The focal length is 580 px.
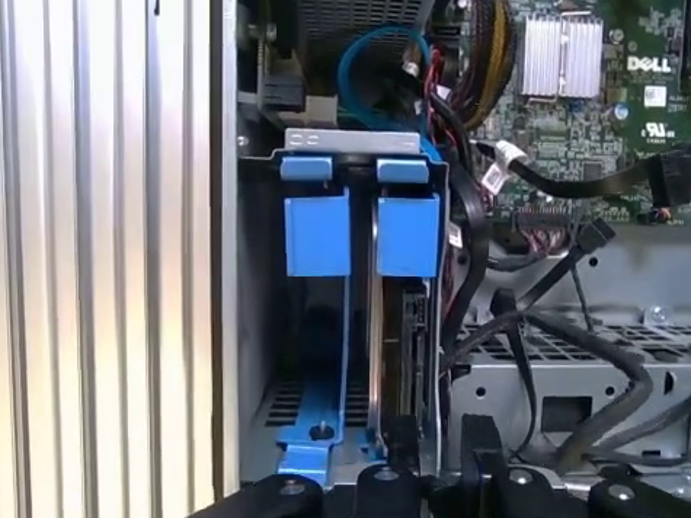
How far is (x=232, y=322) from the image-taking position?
0.599ft

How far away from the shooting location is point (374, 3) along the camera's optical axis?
0.21 m

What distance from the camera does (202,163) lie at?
1.119ft

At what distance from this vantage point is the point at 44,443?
0.36 metres

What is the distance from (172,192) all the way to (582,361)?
0.24m

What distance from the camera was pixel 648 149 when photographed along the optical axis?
0.32 m

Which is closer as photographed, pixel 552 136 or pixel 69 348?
pixel 552 136

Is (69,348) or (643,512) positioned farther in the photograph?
(69,348)

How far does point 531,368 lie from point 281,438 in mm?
114

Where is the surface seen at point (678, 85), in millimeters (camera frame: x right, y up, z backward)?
(193, 101, -316)

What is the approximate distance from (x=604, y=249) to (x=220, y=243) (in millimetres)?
254

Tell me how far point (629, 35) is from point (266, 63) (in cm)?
22.6

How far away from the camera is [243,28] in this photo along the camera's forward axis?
0.19 meters

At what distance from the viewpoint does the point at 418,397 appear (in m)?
0.20

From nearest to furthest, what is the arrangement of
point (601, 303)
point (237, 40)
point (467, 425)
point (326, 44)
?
point (467, 425) < point (237, 40) < point (326, 44) < point (601, 303)

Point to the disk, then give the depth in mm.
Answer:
[408, 342], 200 mm

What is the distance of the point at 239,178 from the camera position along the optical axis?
0.593ft

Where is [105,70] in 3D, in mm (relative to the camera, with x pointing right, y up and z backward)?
(-135, 107, -335)
